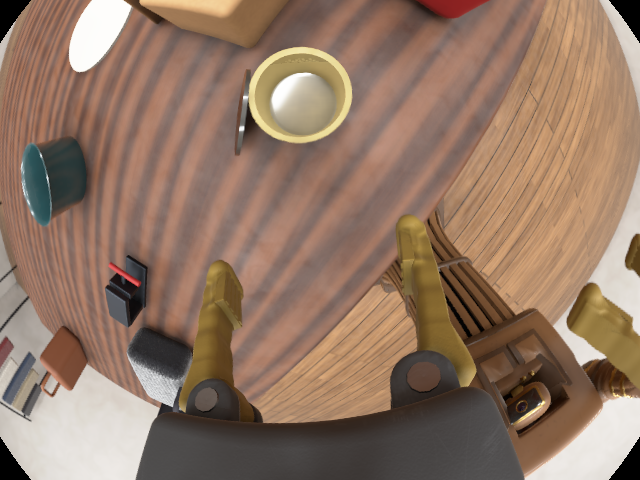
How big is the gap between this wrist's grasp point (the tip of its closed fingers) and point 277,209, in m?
0.165

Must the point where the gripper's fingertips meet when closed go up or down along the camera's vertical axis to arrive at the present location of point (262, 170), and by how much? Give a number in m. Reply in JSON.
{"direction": "up", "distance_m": 0.095}

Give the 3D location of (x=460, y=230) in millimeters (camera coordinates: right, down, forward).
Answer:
(851, -58, 1190)

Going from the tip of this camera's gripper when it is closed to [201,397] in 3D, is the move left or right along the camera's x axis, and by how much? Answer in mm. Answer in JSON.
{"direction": "left", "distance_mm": 33}

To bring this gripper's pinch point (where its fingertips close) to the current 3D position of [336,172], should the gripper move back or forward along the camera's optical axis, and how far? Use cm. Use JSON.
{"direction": "forward", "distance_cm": 13.0}

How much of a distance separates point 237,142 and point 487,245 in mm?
1625

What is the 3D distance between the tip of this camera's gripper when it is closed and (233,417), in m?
0.099

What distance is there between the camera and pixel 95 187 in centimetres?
24.5

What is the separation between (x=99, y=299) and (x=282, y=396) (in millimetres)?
2347

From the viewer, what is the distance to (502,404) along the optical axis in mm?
234

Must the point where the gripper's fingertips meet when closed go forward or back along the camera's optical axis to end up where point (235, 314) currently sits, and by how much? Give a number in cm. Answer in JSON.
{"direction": "back", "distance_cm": 2.8}

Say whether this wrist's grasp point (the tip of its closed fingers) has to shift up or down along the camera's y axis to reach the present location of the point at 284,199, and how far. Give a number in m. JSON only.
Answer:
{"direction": "up", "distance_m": 0.061}

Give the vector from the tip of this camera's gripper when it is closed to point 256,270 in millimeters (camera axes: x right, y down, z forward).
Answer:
(-91, 35, 192)

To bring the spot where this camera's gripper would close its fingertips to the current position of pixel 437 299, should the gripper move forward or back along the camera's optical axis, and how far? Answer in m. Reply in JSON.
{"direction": "back", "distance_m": 0.065}

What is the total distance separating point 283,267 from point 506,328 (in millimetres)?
514

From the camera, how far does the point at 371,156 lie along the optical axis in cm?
25.7

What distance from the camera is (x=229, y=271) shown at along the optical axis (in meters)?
0.128

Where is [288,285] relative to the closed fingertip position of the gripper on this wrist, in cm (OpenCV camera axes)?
(-4.4, 6.0, 20.7)

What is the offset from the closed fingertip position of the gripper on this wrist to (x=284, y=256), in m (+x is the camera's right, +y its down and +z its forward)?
(-0.046, 0.013, 0.182)

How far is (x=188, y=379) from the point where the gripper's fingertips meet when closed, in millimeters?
95
